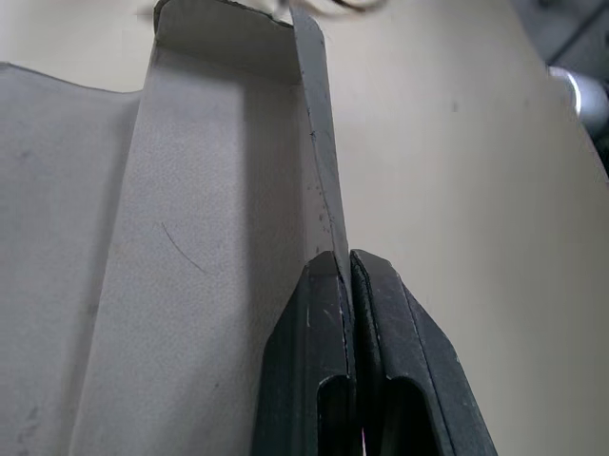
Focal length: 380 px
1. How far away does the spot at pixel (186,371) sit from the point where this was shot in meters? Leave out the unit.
0.089
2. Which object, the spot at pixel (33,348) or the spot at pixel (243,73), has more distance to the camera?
spot at pixel (243,73)
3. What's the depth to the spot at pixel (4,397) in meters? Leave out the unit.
0.092
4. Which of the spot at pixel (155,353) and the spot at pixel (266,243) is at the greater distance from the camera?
spot at pixel (266,243)
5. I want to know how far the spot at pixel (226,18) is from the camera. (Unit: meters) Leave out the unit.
0.137
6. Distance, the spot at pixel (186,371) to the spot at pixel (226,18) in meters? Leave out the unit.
0.122
